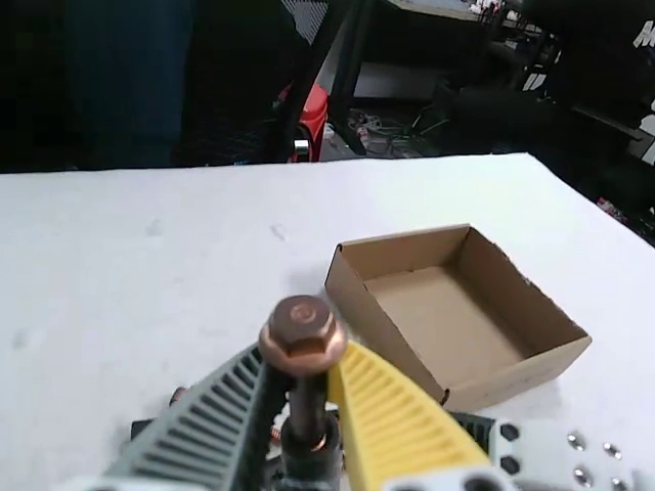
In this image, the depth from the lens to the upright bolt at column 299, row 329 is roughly 10.3 centimeters.
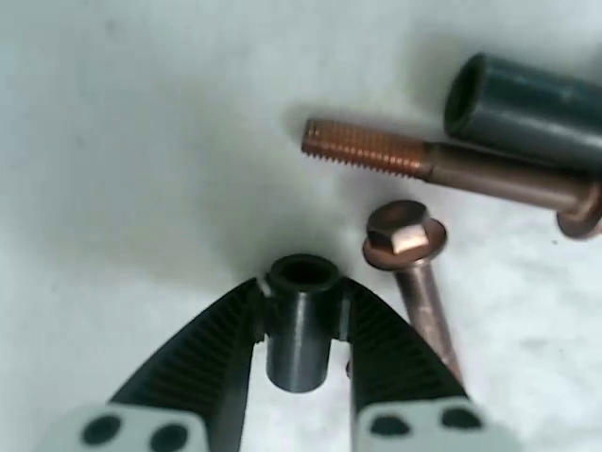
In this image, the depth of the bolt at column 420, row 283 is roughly 11.4 centimeters.
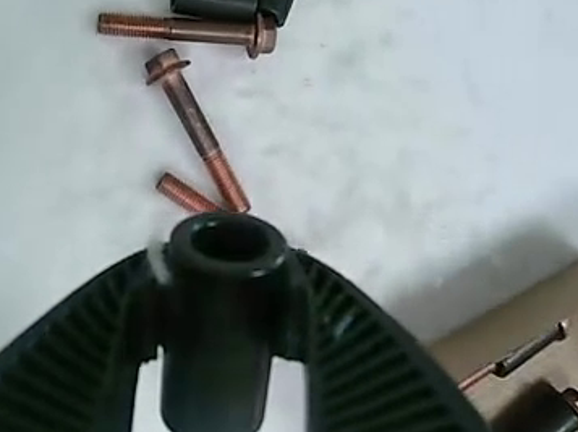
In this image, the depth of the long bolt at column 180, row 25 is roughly 29.2 centimeters.
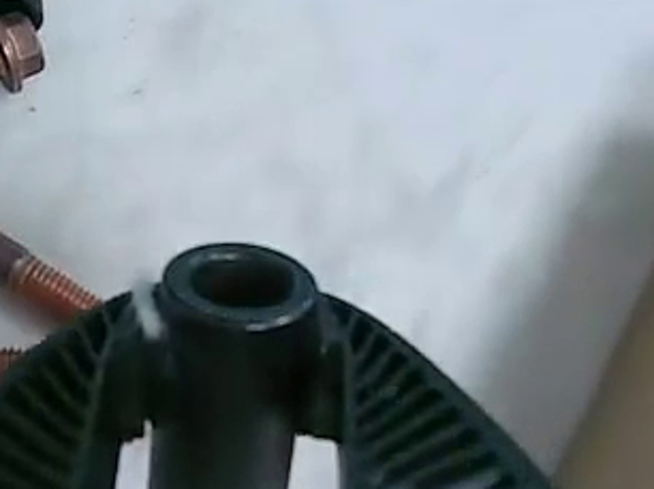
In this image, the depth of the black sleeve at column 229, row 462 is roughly 12.4 centimeters.
